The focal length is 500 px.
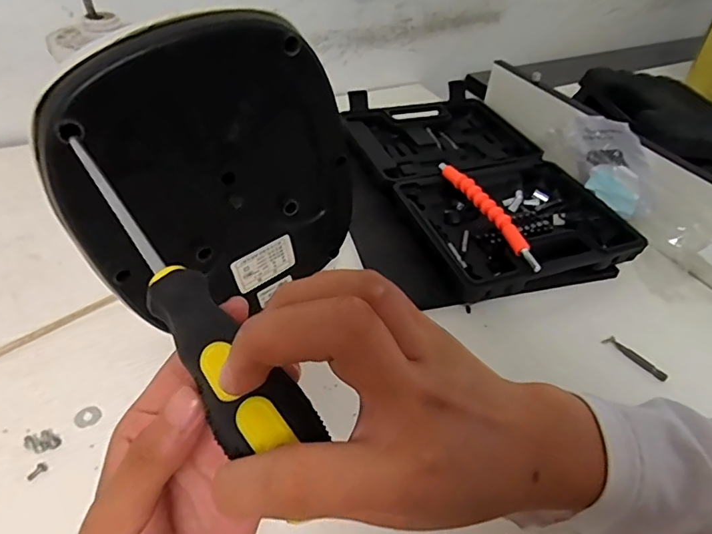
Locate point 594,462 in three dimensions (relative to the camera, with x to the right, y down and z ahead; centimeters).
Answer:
(10.0, 8.2, 20.3)

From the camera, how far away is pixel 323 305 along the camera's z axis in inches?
5.46

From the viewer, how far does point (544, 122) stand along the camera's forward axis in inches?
23.27

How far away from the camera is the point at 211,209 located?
0.339 m

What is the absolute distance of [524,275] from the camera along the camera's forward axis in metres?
0.426

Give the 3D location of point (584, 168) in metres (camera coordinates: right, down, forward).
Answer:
(0.262, -0.113, 0.553)

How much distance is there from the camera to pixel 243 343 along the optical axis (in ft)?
0.459

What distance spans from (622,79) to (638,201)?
28.4 cm

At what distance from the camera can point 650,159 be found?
19.41 inches

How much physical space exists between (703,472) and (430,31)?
723 millimetres

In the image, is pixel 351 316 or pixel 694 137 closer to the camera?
pixel 351 316

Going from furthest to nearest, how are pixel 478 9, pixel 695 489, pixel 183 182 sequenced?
pixel 478 9 > pixel 183 182 > pixel 695 489

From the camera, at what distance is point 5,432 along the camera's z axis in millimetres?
344

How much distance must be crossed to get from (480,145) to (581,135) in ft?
0.423

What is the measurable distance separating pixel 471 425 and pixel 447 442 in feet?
0.050

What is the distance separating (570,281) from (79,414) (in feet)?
1.379

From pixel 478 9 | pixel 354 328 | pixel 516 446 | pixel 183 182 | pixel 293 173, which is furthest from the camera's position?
pixel 478 9

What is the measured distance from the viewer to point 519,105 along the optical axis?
0.630 metres

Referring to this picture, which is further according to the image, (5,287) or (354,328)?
(5,287)

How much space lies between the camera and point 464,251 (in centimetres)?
45.2

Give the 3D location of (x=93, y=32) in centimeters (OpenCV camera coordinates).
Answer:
(-25.3, -22.8, 50.5)

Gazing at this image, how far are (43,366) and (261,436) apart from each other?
300 mm

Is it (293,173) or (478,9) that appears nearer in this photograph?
(293,173)
